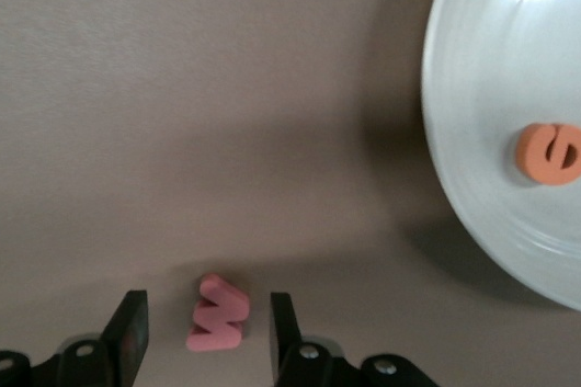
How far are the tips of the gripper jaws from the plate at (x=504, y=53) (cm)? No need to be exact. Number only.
16

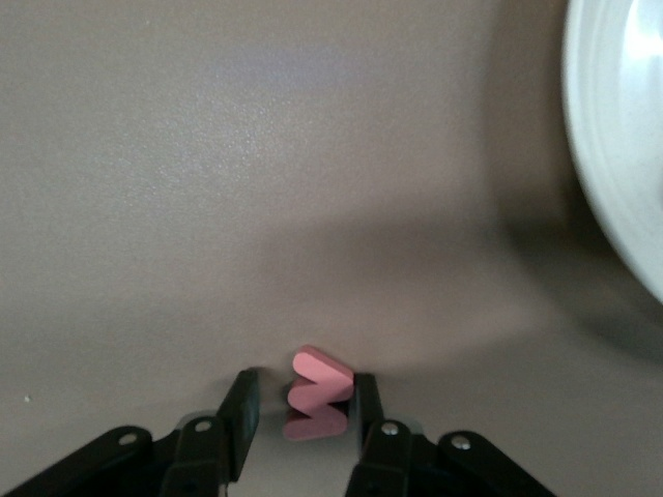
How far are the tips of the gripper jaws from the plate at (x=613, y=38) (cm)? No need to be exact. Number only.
16

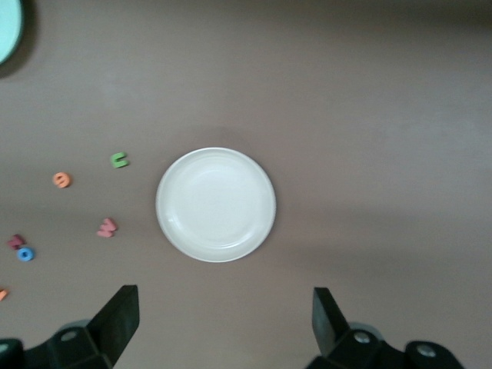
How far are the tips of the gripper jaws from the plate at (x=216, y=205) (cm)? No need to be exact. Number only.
36

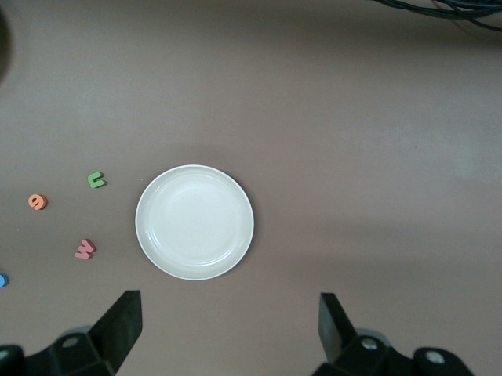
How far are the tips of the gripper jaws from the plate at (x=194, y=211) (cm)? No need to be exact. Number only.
38

